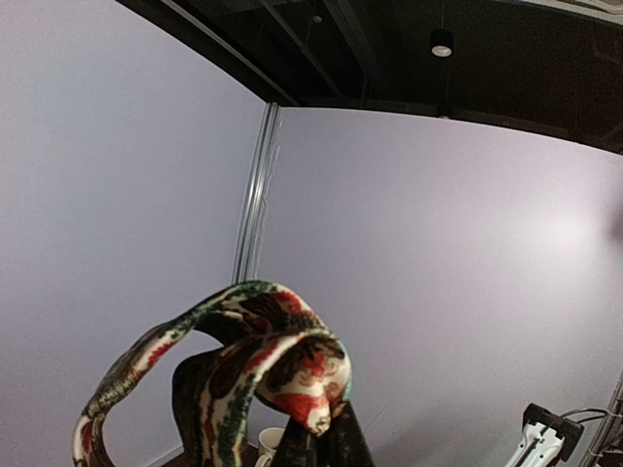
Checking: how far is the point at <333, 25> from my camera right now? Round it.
275 cm, roughly.
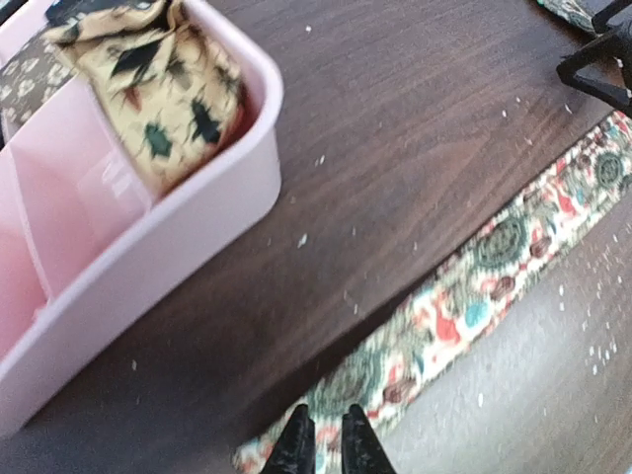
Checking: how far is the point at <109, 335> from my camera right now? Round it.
15 cm, roughly.
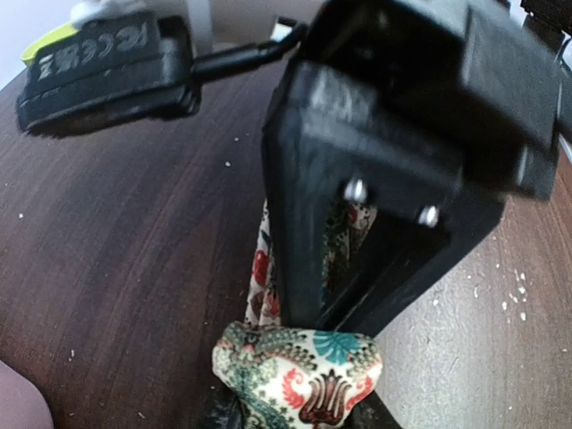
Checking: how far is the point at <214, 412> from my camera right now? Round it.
6 cm, roughly.
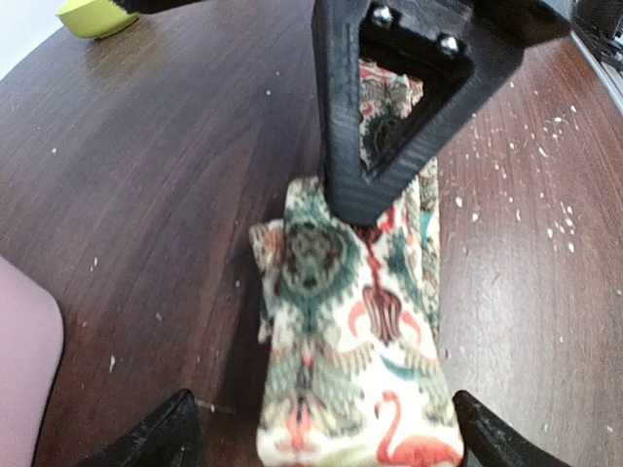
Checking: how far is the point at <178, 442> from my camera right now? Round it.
8 cm, roughly.
